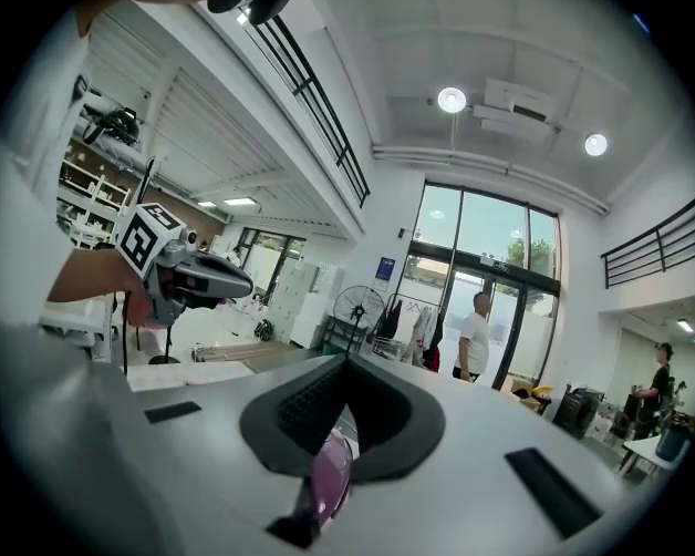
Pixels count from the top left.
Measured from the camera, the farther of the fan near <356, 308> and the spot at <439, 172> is the spot at <439, 172>.
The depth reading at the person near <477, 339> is 1.51 m.
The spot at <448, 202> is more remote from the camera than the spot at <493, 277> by 0.62 m.
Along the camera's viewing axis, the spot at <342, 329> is 3.14 m out.
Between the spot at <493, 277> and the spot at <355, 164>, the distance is 3.57 m.
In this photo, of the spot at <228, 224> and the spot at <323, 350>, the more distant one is the spot at <228, 224>.
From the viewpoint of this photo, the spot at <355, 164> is 2.96 m away.
